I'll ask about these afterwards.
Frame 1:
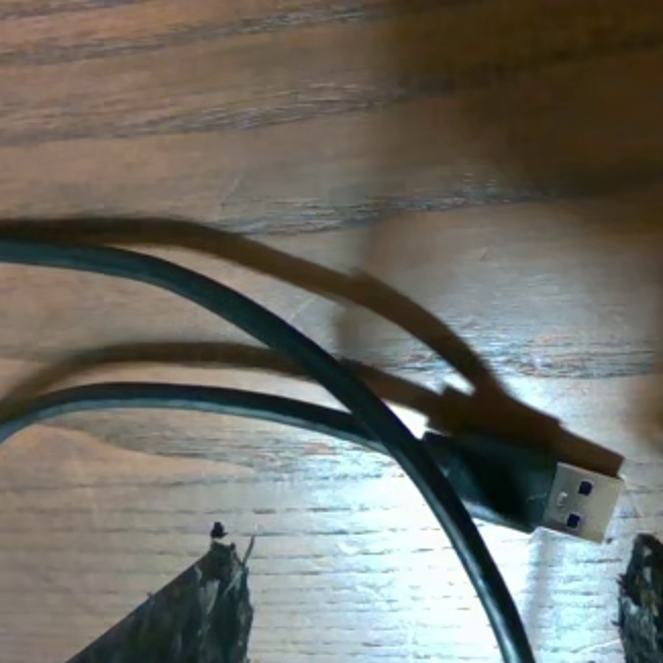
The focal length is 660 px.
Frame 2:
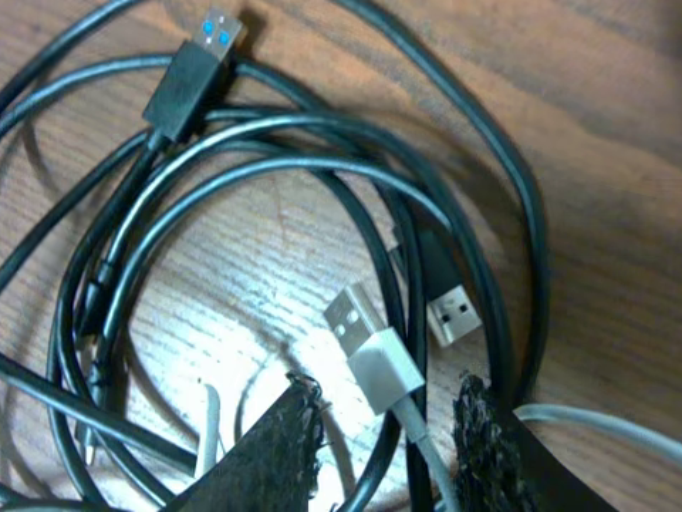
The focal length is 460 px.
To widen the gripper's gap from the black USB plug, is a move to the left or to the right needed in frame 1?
left
